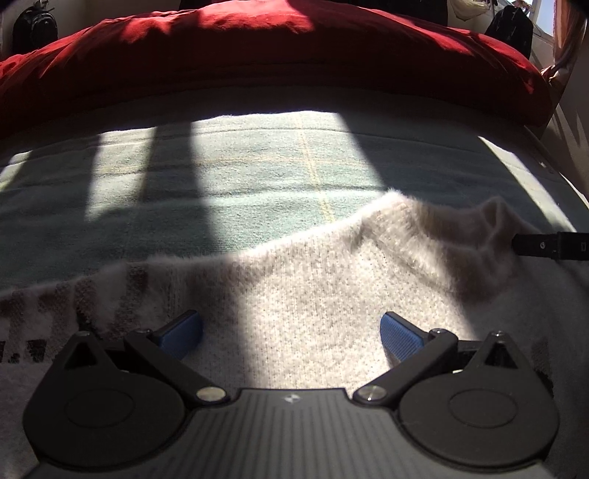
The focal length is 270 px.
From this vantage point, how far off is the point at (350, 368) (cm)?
I'd estimate 12.9 centimetres.

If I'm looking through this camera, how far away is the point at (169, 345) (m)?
0.099 metres.

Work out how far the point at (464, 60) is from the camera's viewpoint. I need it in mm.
About 376 millimetres from the camera.

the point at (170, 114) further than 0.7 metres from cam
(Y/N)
N

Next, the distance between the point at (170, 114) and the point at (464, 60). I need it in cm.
Straight line: 55.3 centimetres.

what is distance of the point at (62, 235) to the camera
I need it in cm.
Roughly 17.8 centimetres from the viewpoint.

